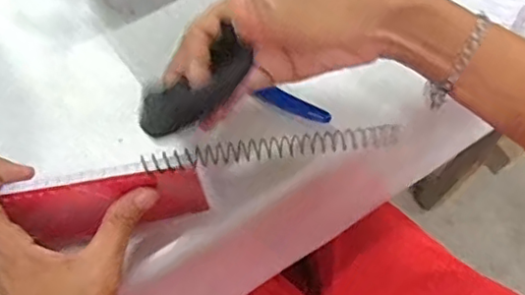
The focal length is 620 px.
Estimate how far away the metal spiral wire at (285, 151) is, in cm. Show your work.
Edge pixels: (140, 164), (399, 131)
True size ≈ 15.1 cm
Apparent size = √((399 − 140)² + (164 − 131)²) = 261 px
Distance from the camera = focal length × true size ÷ apparent size = 620 × 15.1 ÷ 261 = 35.9 cm
